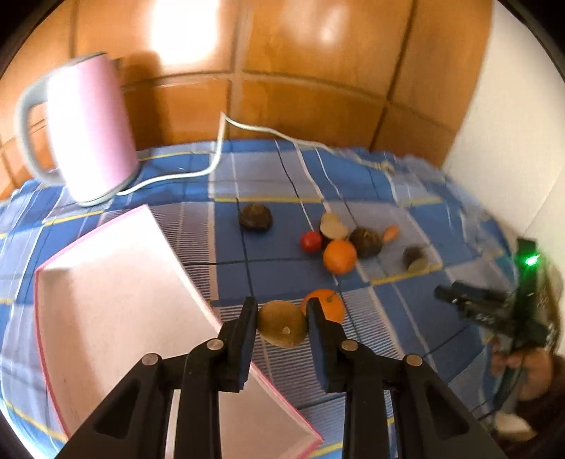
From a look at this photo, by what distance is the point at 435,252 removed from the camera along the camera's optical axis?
1.019ft

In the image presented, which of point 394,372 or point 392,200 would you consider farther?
point 392,200

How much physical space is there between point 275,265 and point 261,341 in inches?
3.53

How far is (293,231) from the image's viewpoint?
0.285 meters

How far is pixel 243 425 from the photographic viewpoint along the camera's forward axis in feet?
0.414

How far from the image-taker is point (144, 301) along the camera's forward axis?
18.1cm

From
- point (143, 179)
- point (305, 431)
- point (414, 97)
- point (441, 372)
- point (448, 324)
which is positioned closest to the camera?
point (305, 431)

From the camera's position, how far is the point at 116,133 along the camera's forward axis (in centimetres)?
22.8

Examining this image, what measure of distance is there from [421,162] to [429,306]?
0.564 m

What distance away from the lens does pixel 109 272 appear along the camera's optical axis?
192mm

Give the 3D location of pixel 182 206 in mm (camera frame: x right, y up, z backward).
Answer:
(-137, 55, -277)

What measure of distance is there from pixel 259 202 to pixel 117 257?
20.9 centimetres

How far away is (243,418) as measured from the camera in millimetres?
131

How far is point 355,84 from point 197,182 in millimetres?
431

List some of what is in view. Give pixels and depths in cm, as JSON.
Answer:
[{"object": "brown fruit", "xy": [281, 328], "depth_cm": 9.9}, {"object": "pink tray", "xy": [116, 303], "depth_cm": 17.1}, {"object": "blue cloth", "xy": [282, 268], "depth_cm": 24.2}]

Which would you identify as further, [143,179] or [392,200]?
[392,200]

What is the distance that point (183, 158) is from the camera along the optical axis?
36.0 cm

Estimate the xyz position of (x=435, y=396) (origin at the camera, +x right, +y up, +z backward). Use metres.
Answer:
(0.051, -0.049, -0.044)
